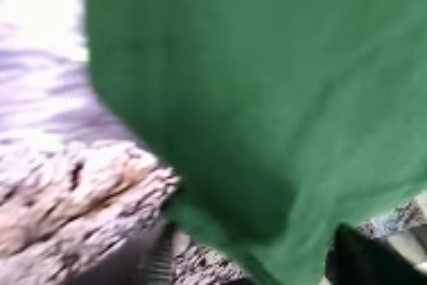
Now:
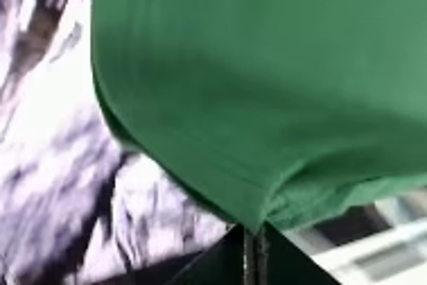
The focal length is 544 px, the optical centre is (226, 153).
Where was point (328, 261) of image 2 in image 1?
out of view
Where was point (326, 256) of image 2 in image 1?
out of view
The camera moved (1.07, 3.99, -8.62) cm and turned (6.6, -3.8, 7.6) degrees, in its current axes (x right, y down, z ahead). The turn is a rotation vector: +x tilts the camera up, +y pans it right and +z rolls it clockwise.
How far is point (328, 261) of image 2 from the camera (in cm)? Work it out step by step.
Same point in image 1: out of view, so can't triangulate
Depth ≈ 37.4 cm
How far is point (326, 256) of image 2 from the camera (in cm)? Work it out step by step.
Same point in image 1: out of view, so can't triangulate
Depth ≈ 37.0 cm
